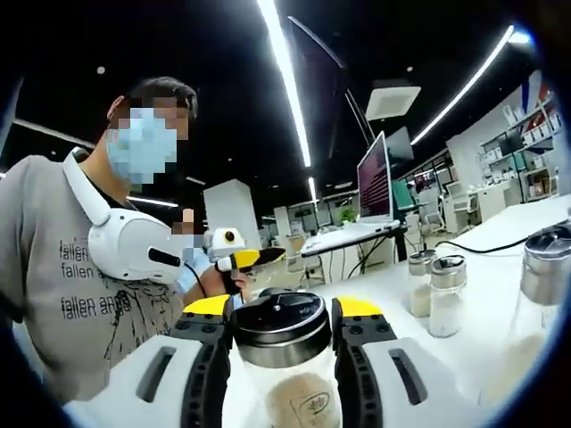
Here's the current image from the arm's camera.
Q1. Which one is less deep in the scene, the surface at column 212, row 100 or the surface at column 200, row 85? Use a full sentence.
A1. Between the surface at column 212, row 100 and the surface at column 200, row 85, the one more in the foreground is the surface at column 200, row 85.

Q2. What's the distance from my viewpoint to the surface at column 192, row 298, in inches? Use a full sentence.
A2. From the viewpoint of this photo, the surface at column 192, row 298 is 13.5 inches away.

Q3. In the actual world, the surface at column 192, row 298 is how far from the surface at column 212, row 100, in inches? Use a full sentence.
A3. The surface at column 192, row 298 and the surface at column 212, row 100 sit about 102.1 inches from each other.

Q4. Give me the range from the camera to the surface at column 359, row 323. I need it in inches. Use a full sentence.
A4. The scene depth at the surface at column 359, row 323 is 2.8 inches.

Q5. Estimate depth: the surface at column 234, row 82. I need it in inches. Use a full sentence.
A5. The distance between the camera and the surface at column 234, row 82 comes out to 74.5 inches.

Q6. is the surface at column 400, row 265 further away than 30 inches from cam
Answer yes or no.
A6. No

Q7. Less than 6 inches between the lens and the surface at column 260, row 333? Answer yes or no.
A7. Yes

